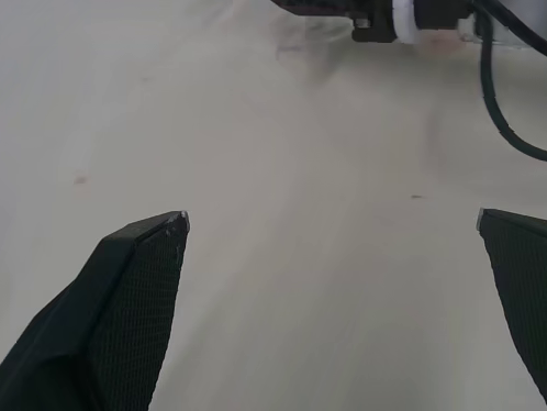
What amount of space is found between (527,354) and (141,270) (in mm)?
74

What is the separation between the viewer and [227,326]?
198 mm

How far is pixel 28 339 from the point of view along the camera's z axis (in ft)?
0.208

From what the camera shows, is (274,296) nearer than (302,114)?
Yes

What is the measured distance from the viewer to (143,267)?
0.078 metres

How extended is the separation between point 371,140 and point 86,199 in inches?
6.82

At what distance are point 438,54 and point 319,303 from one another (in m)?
0.214

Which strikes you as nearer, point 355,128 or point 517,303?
point 517,303

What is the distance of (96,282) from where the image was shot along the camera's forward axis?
6.9cm

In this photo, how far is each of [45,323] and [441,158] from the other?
0.231 meters

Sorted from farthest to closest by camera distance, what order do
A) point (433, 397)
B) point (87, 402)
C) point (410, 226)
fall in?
point (410, 226) → point (433, 397) → point (87, 402)

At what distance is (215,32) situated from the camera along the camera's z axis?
35.1cm

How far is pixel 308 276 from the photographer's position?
8.36 inches

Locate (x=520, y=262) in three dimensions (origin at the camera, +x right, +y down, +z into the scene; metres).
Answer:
(0.049, 0.011, 0.083)

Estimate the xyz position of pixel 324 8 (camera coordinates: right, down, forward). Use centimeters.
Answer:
(3.4, -13.2, 28.1)

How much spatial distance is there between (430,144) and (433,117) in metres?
0.025

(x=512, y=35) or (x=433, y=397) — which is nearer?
(x=433, y=397)

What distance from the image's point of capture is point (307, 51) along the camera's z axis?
0.326 meters

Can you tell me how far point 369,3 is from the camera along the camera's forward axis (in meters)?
0.262

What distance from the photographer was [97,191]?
0.258 meters

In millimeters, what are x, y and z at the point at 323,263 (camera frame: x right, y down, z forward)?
(25, 29, 216)

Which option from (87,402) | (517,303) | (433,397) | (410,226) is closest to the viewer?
(87,402)

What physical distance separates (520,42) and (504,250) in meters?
0.192
